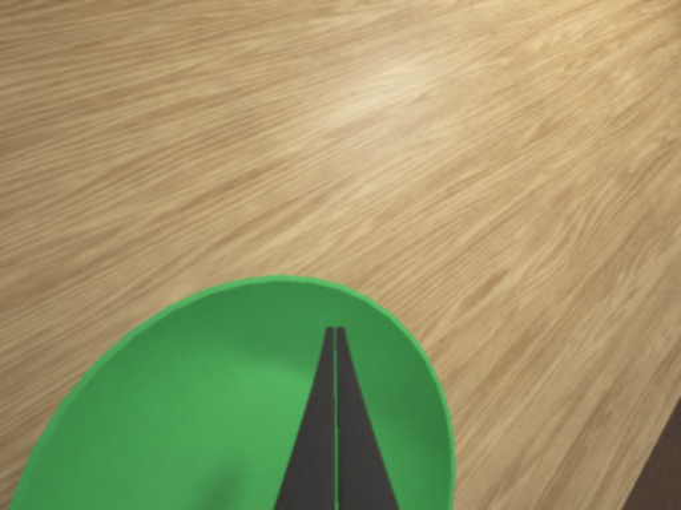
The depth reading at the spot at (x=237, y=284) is 141 mm.
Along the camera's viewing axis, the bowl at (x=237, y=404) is 163 mm out.
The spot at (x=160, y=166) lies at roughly 172 mm from the camera.
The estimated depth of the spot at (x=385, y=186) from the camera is 222 mm.
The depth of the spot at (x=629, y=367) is 285 mm.
